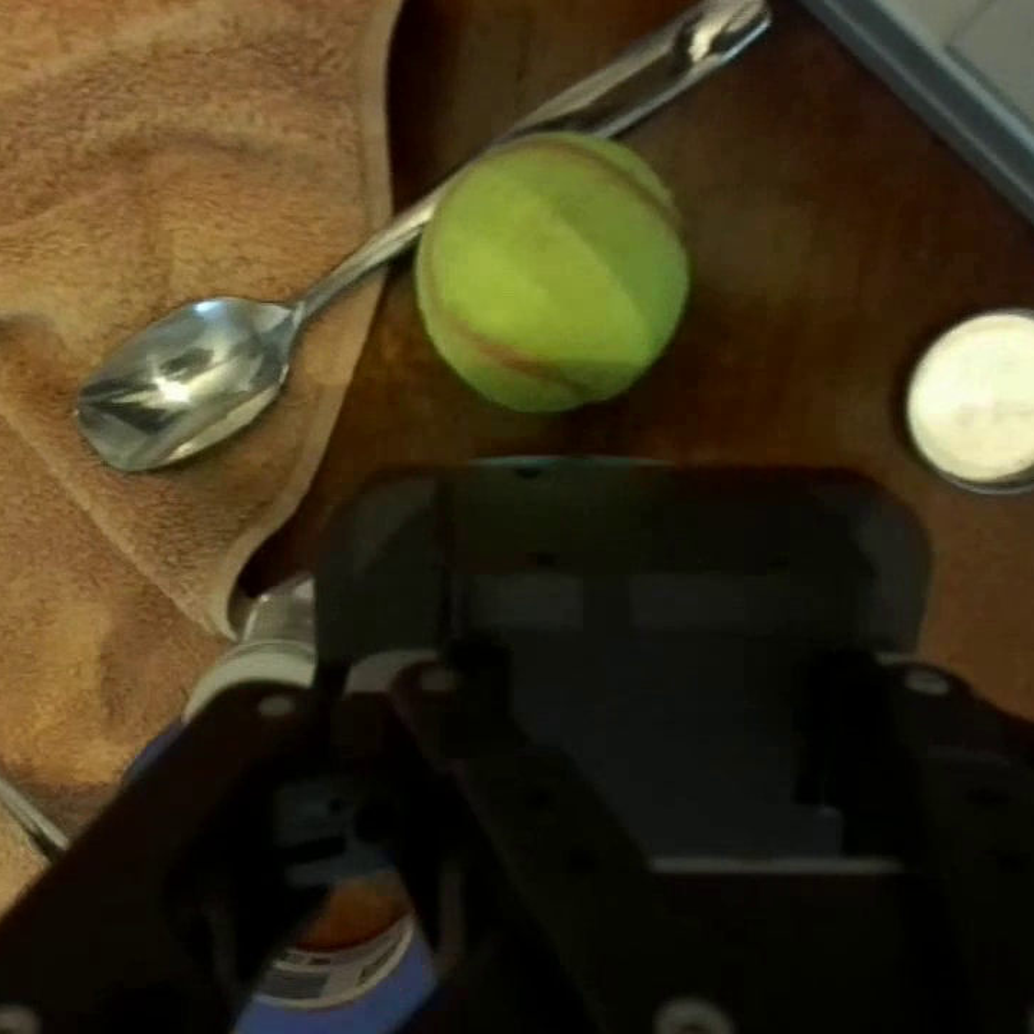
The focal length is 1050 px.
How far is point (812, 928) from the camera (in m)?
0.09
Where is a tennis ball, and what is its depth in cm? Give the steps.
Position in the image: (553, 267)
Opposite edges: (522, 140), (580, 403)
Span in the image = sqrt((580 - 522)^2 + (403 - 140)^2) = 269 px
Physical span ≈ 5.7 cm
Depth = focal length * physical span / span in the image = 1050 * 5.7 / 269 = 22.2 cm
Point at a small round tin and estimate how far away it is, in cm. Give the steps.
Position in the image: (1013, 378)
Opposite edges: (1008, 310), (1008, 493)
Span in the image = 493 - 310 = 183 px
Physical span ≈ 4.4 cm
Depth = focal length * physical span / span in the image = 1050 * 4.4 / 183 = 25.2 cm
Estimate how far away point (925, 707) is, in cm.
12.0
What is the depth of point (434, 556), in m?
0.16
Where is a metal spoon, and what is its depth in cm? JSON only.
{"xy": [175, 392], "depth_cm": 28.8}
